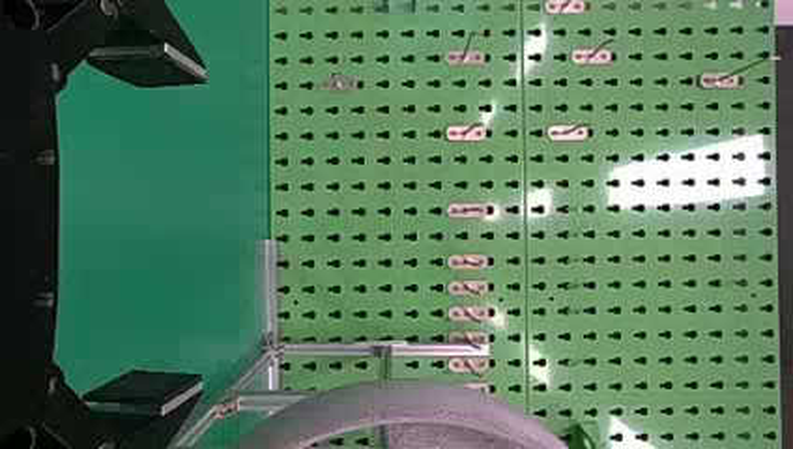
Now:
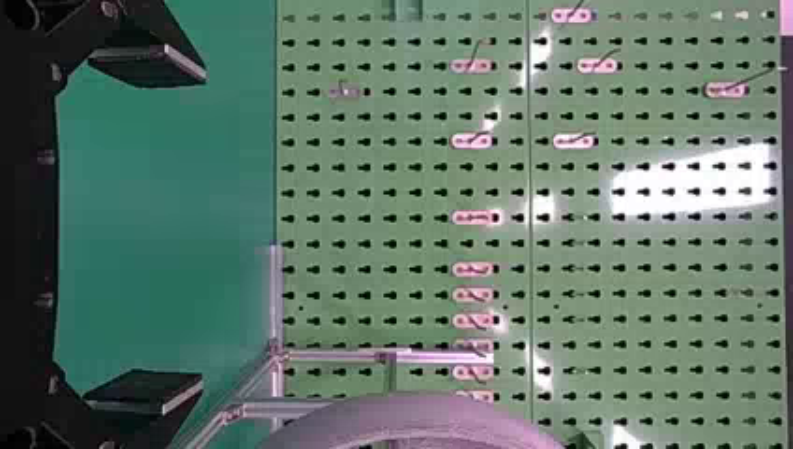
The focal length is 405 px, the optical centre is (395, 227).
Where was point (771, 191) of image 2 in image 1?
[765, 182]
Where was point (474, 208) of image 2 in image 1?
[468, 201]
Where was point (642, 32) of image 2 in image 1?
[636, 23]
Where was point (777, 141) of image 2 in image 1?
[771, 131]
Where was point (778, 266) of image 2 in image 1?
[772, 257]
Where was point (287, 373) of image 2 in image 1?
[283, 367]
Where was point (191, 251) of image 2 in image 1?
[183, 245]
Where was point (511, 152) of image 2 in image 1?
[506, 144]
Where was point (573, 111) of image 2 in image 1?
[567, 102]
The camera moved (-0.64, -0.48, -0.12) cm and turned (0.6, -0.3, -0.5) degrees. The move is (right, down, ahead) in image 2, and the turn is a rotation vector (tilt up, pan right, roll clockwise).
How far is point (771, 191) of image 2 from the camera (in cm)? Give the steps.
In image 1: (765, 182)
Lens distortion: small
Without the rotation = (765, 182) rotated by (-0.6, 0.3, 0.5) degrees = (769, 189)
Parallax in x = 769 - 771 = -2 px, too small to triangulate
Depth ~ 79.3 cm
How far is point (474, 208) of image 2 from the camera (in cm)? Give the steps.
In image 1: (468, 201)
Lens distortion: small
Without the rotation = (468, 201) rotated by (-0.6, 0.3, 0.5) degrees = (470, 206)
Parallax in x = 470 - 474 = -4 px, too small to triangulate
Depth ~ 77.2 cm
